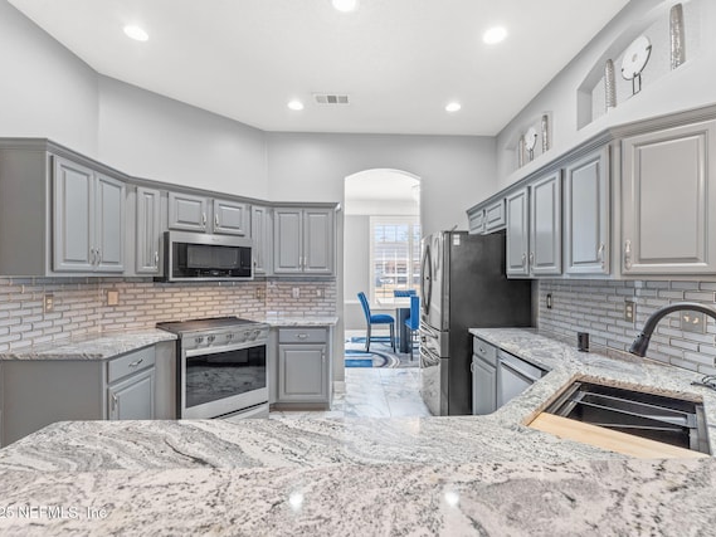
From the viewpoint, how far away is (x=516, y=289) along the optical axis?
3191 millimetres

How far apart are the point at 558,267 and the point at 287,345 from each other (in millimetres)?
2402

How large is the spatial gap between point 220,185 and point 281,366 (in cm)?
192

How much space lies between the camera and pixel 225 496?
642 millimetres

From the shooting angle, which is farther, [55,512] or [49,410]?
[49,410]

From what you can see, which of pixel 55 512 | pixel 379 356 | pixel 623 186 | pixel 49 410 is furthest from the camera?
pixel 379 356

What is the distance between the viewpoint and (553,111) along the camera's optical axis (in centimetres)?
301

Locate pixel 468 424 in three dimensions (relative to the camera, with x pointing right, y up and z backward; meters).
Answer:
(0.32, -0.45, -1.08)

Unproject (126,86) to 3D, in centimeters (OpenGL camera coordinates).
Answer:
(-194, 153, -321)

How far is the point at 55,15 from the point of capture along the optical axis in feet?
7.81

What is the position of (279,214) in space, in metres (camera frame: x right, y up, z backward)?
(-0.80, 0.55, -3.86)

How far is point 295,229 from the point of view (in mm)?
3855

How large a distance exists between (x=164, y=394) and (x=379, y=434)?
2481mm

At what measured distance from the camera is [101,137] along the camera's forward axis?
121 inches

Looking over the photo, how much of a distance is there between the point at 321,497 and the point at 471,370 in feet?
9.07

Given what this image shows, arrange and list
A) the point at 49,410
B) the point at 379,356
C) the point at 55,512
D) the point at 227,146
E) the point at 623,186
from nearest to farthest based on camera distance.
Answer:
1. the point at 55,512
2. the point at 623,186
3. the point at 49,410
4. the point at 227,146
5. the point at 379,356

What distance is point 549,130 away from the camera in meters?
3.09

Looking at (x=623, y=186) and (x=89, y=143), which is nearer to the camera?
(x=623, y=186)

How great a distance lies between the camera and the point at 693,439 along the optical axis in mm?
1158

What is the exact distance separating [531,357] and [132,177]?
123 inches

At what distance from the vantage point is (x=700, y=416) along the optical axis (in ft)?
4.11

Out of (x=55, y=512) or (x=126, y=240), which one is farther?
(x=126, y=240)

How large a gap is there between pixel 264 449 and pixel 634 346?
3.72 feet
